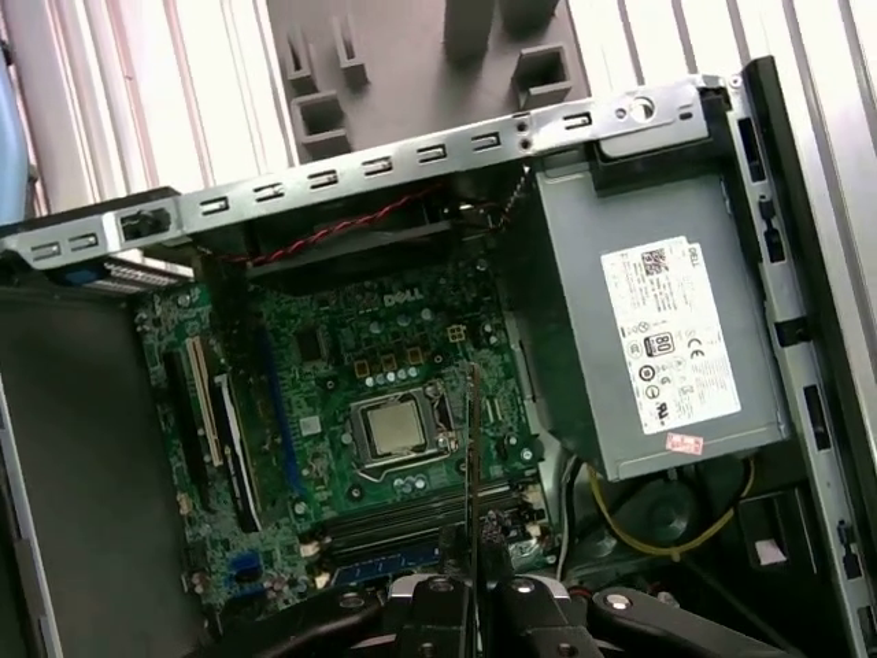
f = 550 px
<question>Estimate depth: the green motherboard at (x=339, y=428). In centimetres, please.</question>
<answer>36.7</answer>
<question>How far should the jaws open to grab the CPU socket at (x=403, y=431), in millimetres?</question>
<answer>66</answer>
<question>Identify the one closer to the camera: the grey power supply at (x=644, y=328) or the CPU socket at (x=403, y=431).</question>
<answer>grey power supply</answer>
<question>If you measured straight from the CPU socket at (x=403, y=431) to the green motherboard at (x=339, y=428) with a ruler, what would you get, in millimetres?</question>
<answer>44</answer>
